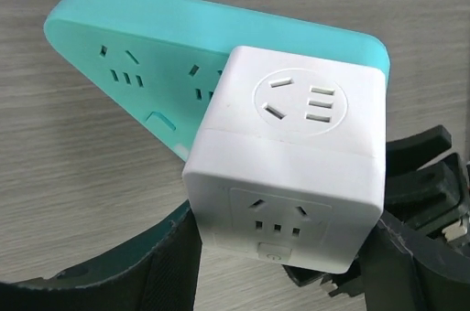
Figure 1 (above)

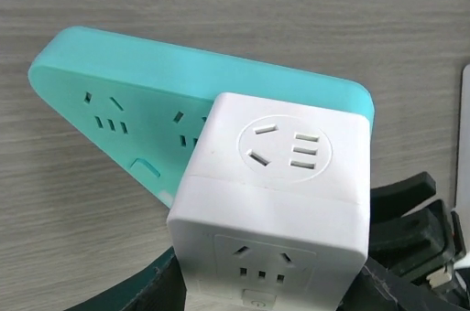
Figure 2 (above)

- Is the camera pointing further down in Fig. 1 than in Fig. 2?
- yes
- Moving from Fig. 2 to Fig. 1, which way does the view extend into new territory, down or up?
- down
